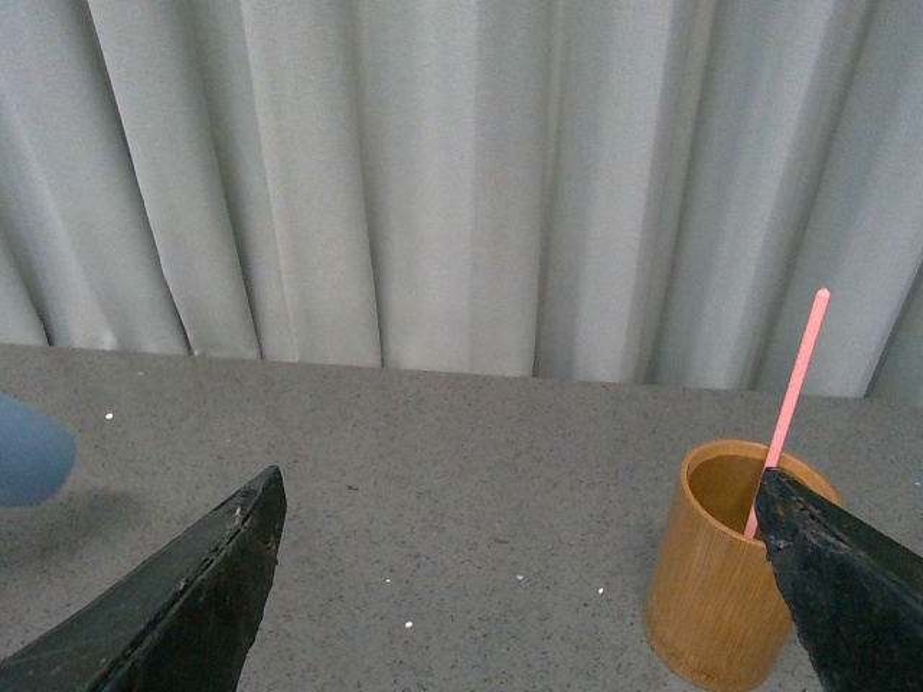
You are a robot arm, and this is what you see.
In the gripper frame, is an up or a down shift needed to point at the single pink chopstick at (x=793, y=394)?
down
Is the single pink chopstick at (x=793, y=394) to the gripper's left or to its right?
right
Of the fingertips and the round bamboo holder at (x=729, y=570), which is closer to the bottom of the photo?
the round bamboo holder at (x=729, y=570)
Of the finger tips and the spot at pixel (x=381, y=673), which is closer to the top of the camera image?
the finger tips
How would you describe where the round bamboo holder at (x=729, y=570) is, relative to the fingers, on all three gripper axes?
128 millimetres right, 172 millimetres down, 121 millimetres forward
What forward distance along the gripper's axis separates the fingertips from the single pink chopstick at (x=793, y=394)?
191 millimetres
